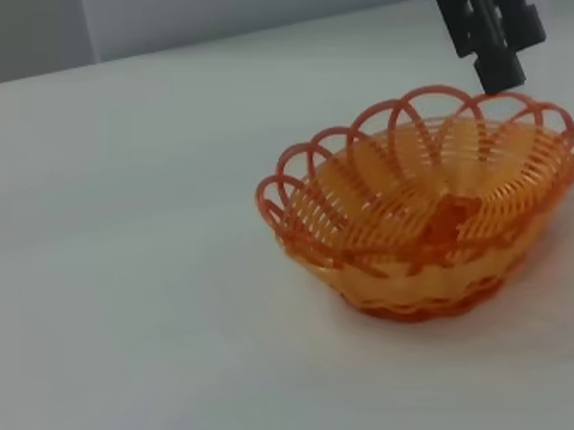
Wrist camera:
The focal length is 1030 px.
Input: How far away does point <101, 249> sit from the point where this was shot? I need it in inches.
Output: 20.0
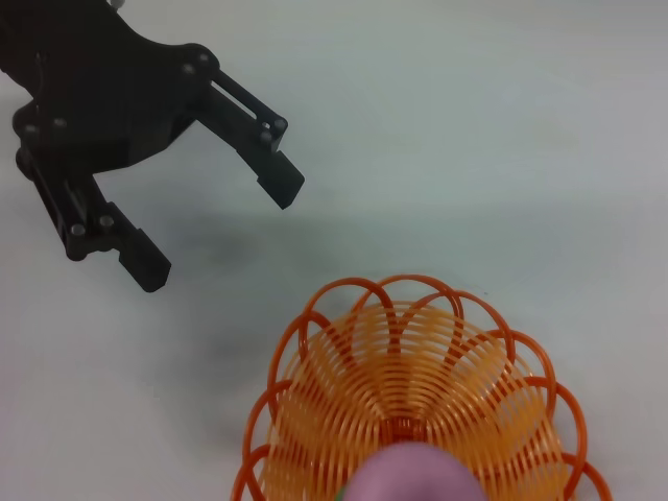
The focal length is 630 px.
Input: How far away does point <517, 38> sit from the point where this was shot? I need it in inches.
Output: 19.1
